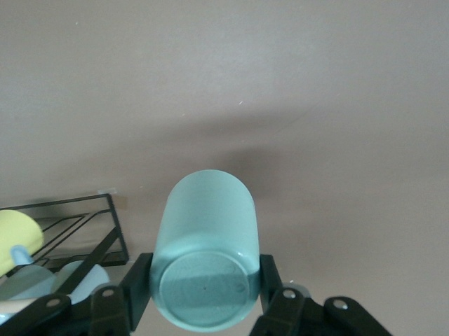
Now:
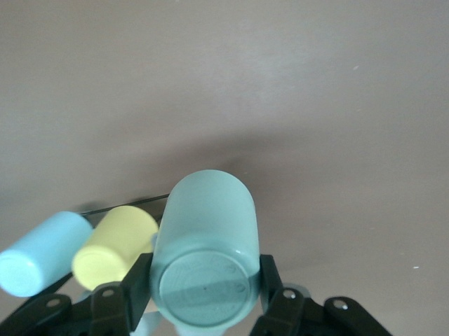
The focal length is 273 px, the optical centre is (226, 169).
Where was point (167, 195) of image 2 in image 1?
[67, 202]
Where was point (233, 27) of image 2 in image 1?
[127, 56]
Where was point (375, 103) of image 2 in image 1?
[256, 138]
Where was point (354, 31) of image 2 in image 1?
[238, 72]
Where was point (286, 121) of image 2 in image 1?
[175, 146]
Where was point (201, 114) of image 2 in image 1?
[98, 132]
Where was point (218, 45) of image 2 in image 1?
[113, 71]
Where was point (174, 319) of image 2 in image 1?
moved
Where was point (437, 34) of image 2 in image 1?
[310, 84]
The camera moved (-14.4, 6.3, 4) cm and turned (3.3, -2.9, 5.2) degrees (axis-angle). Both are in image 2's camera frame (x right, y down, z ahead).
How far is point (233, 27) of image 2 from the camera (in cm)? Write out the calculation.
Match in image 1: (127, 56)
Lens distortion: small
With the camera's turn undone = (127, 56) rotated by (-3.3, 2.9, -5.2) degrees = (136, 84)
Parallax in x = 136 - 233 = -97 px
Pixels from centre = 136 - 226 = -90 px
Depth = (focal length * move right - pixels from centre * move ahead) / parallax = (273 * (-14.4) - (-90) * 4) / (-97) = (-3931.2 - (-360)) / (-97) = -3571.2 / (-97) = 36.8 cm
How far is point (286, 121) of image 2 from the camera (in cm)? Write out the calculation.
Match in image 1: (175, 146)
Lens distortion: small
With the camera's turn undone = (175, 146) rotated by (-3.3, 2.9, -5.2) degrees = (188, 166)
Parallax in x = 188 - 286 = -98 px
Pixels from centre = 188 - 226 = -38 px
Depth = (focal length * move right - pixels from centre * move ahead) / parallax = (273 * (-14.4) - (-38) * 4) / (-98) = (-3931.2 - (-152)) / (-98) = -3779.2 / (-98) = 38.6 cm
